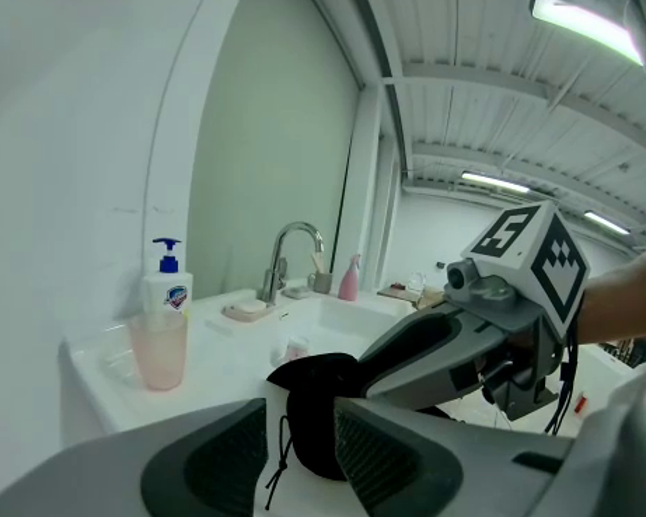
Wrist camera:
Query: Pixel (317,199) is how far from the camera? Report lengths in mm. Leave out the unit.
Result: 1352
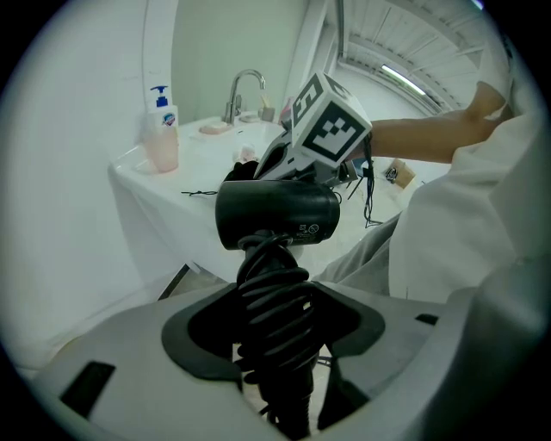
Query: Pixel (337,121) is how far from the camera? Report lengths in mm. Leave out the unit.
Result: 95
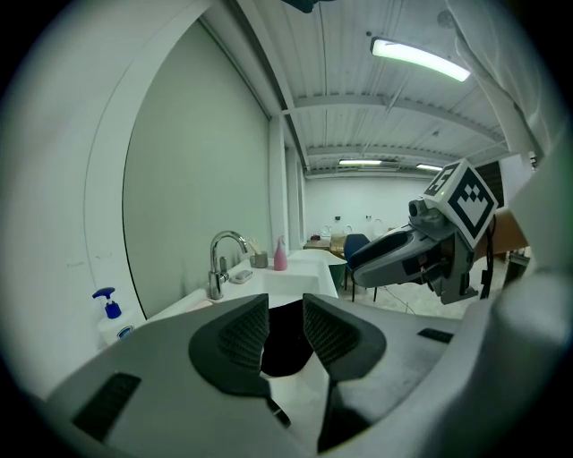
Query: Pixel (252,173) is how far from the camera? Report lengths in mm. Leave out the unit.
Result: 1239
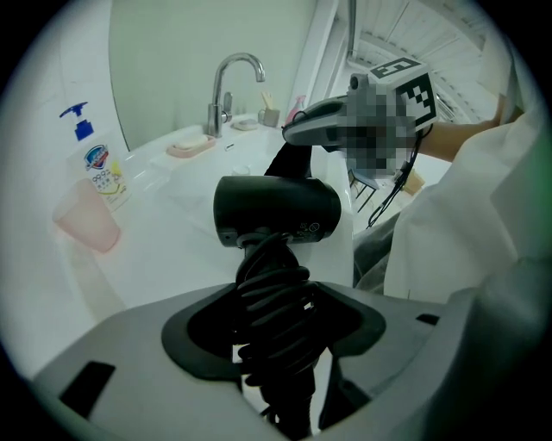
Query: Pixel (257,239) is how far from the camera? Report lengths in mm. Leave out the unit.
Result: 109
